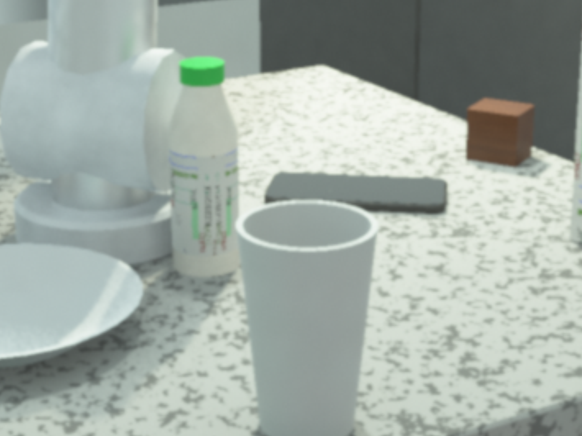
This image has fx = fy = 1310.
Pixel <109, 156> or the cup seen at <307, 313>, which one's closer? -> cup seen at <307, 313>
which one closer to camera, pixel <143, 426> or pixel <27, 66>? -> pixel <143, 426>
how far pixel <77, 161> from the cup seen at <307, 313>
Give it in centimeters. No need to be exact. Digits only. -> 30
